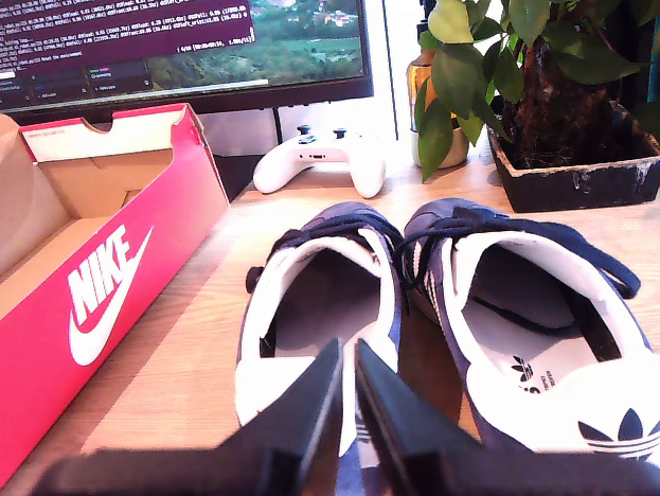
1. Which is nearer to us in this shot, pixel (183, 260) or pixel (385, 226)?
Pixel (385, 226)
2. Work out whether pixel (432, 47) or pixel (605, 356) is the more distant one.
Pixel (432, 47)
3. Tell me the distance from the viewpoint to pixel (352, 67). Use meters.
Roughly 0.422 m
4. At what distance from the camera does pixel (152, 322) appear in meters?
Roughly 0.392 m
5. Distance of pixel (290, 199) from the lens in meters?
Roughly 0.541 m
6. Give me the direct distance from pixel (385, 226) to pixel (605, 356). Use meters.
Roughly 0.143 m
